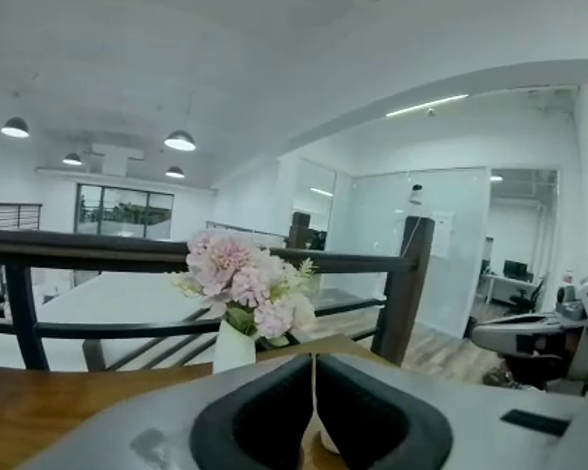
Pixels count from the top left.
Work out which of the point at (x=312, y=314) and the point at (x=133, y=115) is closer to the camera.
The point at (x=312, y=314)
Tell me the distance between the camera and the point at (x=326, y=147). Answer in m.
3.65 metres
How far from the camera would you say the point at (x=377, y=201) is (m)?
3.57 metres
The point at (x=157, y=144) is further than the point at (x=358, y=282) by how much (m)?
1.30 metres
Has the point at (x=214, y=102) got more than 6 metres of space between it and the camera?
No
